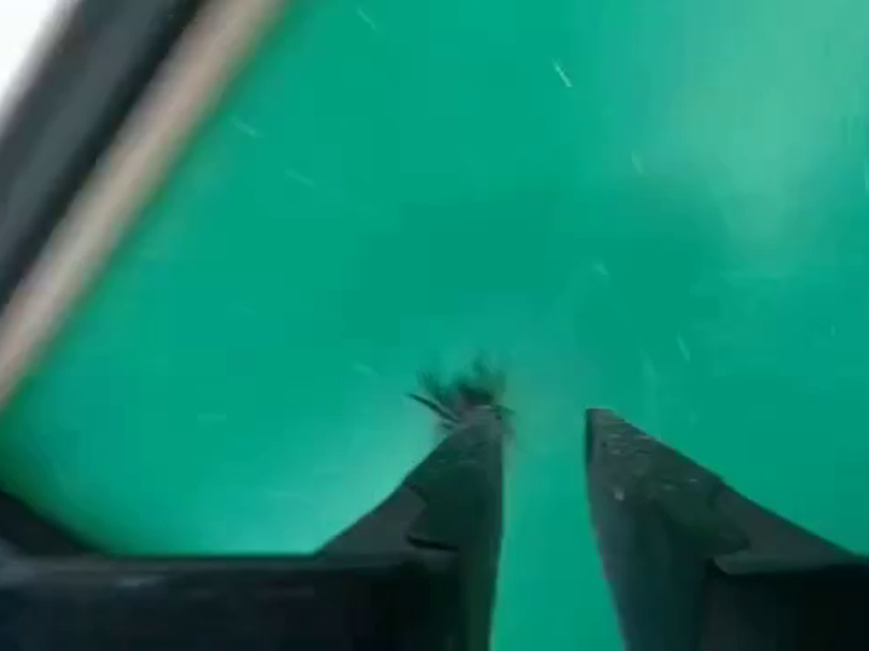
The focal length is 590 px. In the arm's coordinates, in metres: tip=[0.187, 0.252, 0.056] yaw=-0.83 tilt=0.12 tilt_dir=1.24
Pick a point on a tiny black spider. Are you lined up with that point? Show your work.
Tiny black spider: at (460, 393)
Where the gripper would land: (540, 348)
Error right in the image ≈ -0.023 m
Error up in the image ≈ -0.013 m
Image right, in the arm's axes = (cos(yaw), sin(yaw)) = (cos(-0.83), sin(-0.83)) = (0.675, -0.738)
Image up, in the arm's axes = (-sin(yaw), cos(yaw)) = (0.738, 0.675)
Move = error right · image right + error up · image up = -0.023 · (0.675, -0.738) + (-0.013) · (0.738, 0.675) = (-0.025, 0.008) m
Target = tip + move = (0.187, 0.252) + (-0.025, 0.008) = (0.162, 0.260) m
Distance to move = √((-0.025)² + 0.008²) = 0.026 m
Lined up (within 0.02 m)? 0.026 ≥ 0.02, so no
